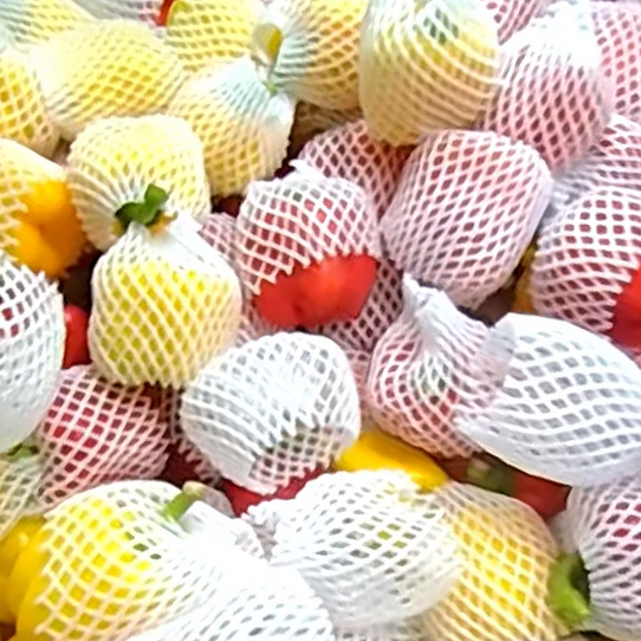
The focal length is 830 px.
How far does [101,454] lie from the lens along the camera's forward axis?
1.697 feet

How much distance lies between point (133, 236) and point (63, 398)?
0.377 ft

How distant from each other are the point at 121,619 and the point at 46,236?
0.278 metres

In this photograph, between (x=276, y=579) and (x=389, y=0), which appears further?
(x=389, y=0)

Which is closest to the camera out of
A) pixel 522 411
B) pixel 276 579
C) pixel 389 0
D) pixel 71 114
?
pixel 276 579

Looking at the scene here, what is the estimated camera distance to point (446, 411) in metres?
0.550

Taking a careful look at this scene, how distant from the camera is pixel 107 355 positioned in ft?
1.722

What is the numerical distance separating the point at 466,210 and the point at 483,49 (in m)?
0.103

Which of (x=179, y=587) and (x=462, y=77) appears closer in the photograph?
(x=179, y=587)

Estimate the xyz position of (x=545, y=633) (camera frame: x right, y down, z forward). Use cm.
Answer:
(13.5, 18.9, 51.0)

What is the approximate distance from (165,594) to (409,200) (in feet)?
1.022

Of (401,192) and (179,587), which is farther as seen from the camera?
(401,192)

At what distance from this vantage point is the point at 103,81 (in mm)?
638

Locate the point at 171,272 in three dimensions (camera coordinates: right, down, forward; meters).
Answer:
(-0.095, -0.030, 0.519)

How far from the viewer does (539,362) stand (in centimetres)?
48.2

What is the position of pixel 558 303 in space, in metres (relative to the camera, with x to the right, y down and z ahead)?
(0.156, -0.010, 0.574)

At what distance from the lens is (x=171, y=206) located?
0.541 meters

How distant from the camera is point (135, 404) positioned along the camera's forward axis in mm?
545

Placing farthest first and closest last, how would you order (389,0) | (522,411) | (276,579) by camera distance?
1. (389,0)
2. (522,411)
3. (276,579)

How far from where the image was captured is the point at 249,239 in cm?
58.9

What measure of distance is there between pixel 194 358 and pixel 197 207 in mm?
108

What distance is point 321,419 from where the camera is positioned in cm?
51.0

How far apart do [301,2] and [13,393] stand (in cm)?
36.4
